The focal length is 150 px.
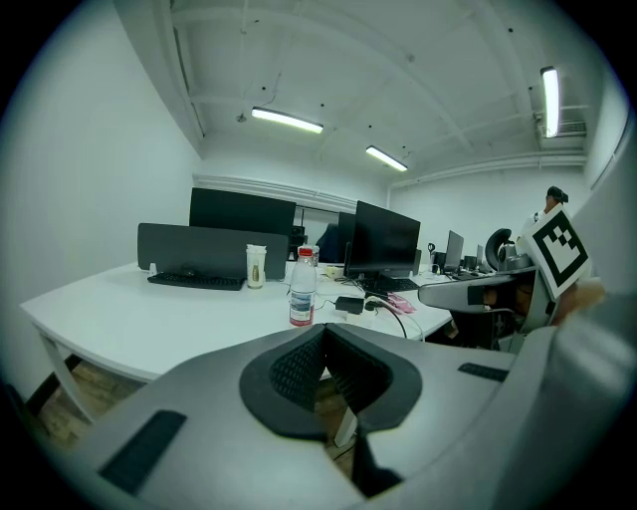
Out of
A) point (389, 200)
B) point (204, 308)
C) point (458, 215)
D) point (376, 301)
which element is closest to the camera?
point (204, 308)

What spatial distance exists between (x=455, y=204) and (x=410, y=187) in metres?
1.392

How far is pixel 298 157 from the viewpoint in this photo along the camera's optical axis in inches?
129.16

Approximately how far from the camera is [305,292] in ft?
1.125

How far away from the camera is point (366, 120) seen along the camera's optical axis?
2286mm

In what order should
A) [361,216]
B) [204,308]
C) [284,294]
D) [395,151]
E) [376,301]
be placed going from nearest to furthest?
[204,308] < [376,301] < [284,294] < [361,216] < [395,151]

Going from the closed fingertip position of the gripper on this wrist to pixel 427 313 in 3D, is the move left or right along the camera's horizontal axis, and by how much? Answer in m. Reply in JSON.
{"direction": "right", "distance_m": 0.443}

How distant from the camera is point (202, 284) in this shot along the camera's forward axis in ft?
1.742

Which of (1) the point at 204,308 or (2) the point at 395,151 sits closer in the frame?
(1) the point at 204,308

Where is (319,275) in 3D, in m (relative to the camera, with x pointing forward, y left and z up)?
(1.034, 0.003, -0.166)

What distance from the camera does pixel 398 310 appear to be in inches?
19.90

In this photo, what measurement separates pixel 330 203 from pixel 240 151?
249.0 cm

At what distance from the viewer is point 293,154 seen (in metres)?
3.226

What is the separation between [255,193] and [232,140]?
1.432 metres

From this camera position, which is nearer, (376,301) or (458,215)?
(376,301)

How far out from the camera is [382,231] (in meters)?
0.825

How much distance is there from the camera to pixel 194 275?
581 mm

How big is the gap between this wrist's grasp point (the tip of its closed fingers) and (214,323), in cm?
40.0

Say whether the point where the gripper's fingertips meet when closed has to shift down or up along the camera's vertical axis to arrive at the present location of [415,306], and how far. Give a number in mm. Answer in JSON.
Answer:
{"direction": "down", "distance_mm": 199}

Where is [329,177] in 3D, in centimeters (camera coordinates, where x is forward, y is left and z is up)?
(363.7, -24.6, 190.0)

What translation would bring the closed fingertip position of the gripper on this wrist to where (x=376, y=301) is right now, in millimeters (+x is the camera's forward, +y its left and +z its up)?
(412, -200, -131)

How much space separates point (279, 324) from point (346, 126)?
3.562 m

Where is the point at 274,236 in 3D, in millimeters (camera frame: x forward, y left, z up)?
(747, 236, 77)

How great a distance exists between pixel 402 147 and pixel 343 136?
4.630 ft

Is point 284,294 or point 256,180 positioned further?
point 256,180

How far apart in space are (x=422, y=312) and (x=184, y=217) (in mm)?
3403

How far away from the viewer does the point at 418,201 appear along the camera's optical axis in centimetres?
342.4
